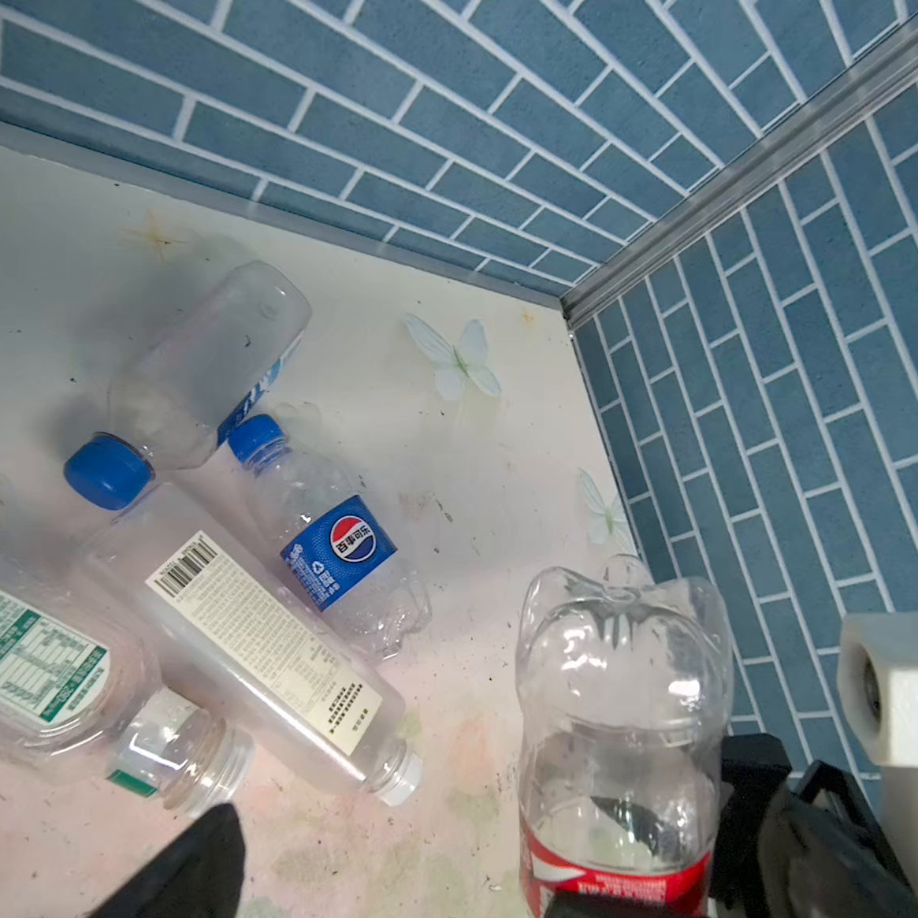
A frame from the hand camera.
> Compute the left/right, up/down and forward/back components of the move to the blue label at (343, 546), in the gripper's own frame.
left by 8.9 cm, then down by 6.7 cm, then forward by 21.1 cm
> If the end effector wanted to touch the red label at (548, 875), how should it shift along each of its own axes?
right by 1.6 cm, then down by 7.0 cm, then forward by 3.4 cm
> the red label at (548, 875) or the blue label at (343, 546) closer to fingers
the red label
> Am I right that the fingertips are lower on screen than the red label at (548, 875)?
no
